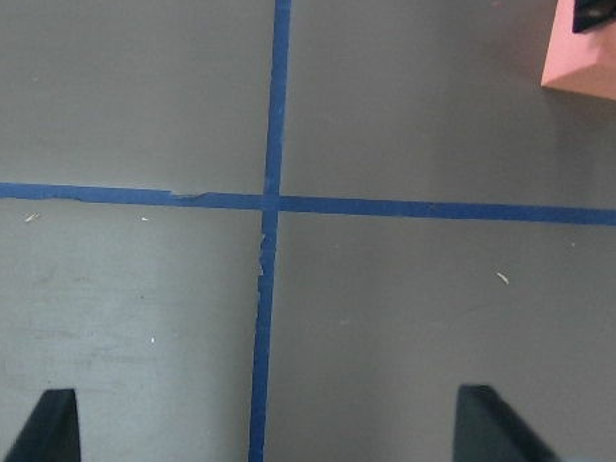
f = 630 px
displacement to the orange block, fingertip origin, gripper axes
Answer in a sentence.
Reaching the orange block means the fingers travel 7.1 in to the right, 3.9 in up and 7.7 in forward.

